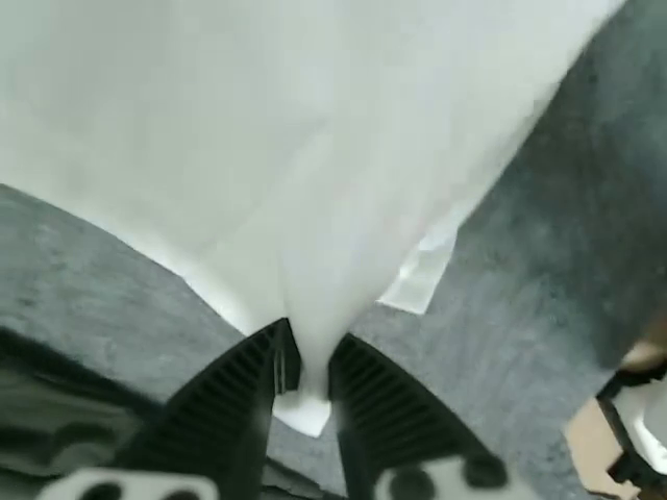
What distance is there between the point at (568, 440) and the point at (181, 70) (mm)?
231mm
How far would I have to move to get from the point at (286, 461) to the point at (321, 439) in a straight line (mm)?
19mm
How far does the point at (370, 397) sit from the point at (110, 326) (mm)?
104mm
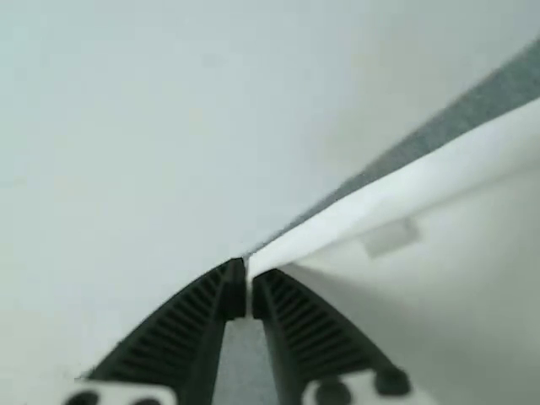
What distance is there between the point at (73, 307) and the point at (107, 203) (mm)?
144mm
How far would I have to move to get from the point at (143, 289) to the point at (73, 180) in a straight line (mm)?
147mm
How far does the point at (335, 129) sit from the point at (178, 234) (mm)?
172mm
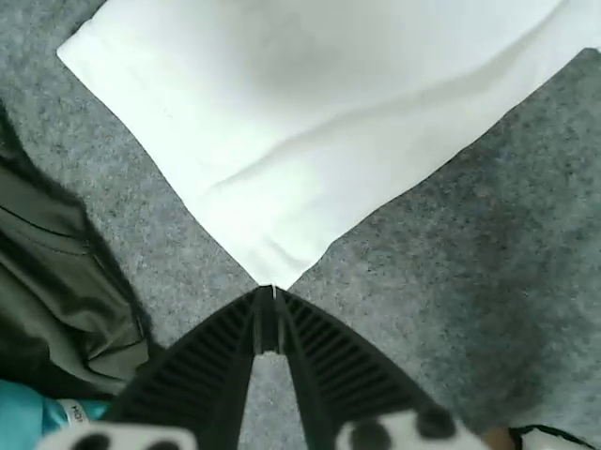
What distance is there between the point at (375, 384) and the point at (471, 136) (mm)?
138mm
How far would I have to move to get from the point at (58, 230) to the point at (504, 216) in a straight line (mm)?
210mm
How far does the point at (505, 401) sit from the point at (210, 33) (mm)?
242mm
